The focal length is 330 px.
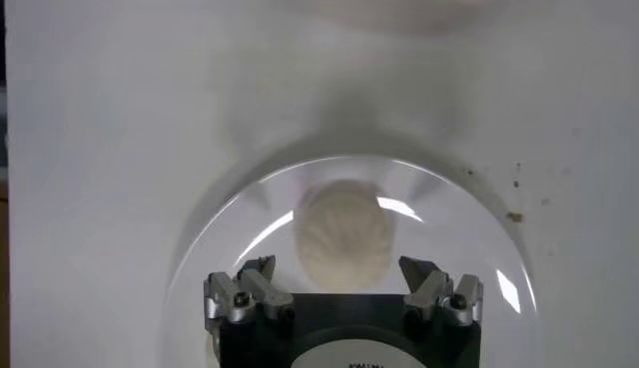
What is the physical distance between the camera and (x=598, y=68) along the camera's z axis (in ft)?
0.97

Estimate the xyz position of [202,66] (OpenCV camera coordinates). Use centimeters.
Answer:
(-10.5, -10.3, 28.2)

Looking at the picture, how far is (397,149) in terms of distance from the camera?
291 millimetres

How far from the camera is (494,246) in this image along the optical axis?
0.28m

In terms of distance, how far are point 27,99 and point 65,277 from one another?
0.510ft

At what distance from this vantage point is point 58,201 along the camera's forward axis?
27.9 cm

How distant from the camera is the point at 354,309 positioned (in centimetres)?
15.5

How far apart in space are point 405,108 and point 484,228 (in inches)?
4.88

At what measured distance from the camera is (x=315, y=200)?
27.6cm

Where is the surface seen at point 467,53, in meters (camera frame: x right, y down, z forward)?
(0.130, -0.118, 0.291)

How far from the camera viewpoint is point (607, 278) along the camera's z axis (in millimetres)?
303

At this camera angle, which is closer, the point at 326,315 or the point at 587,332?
the point at 326,315

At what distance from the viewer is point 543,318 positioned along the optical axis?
301mm

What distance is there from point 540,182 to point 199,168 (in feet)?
1.01

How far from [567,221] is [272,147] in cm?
27.9

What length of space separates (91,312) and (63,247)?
61 mm

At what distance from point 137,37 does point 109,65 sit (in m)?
0.03

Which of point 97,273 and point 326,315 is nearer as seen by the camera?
point 326,315

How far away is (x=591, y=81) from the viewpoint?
0.30 metres

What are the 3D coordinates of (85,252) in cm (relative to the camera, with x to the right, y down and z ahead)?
(-20.6, 5.8, 28.1)
